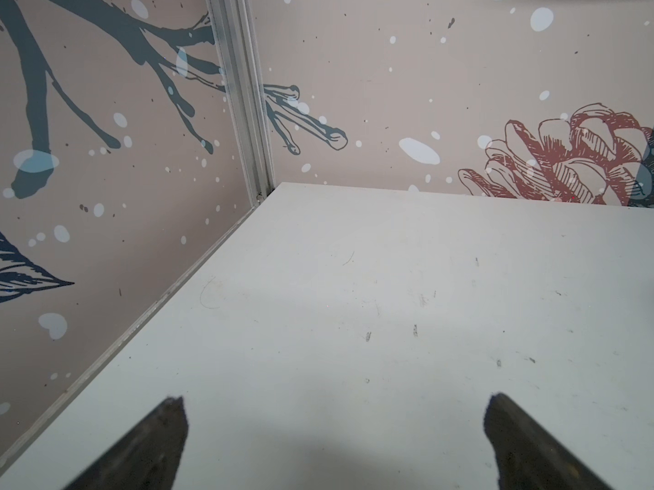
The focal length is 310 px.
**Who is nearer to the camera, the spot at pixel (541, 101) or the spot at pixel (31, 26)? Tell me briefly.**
That's the spot at pixel (31, 26).

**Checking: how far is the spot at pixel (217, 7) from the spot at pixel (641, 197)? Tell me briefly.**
About 603 millimeters.

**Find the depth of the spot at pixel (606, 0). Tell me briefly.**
About 316 millimeters from the camera.

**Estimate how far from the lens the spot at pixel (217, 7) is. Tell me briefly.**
It's 394 millimeters away.

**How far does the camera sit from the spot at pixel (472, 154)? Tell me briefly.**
It's about 431 millimeters away.

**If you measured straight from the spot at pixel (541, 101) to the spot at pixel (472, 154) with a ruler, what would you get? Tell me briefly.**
It comes to 96 millimeters.

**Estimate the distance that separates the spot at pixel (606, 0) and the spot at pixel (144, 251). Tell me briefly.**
That's roughly 573 millimeters.

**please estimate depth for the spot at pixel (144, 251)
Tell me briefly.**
It's roughly 362 millimeters from the lens.

